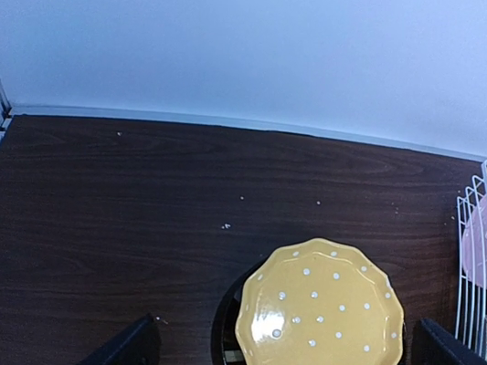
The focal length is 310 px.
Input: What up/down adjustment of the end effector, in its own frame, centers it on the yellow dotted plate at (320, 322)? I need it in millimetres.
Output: down 178 millimetres
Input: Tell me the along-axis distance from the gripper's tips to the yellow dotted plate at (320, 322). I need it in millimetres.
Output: 153 millimetres
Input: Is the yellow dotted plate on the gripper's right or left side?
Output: right
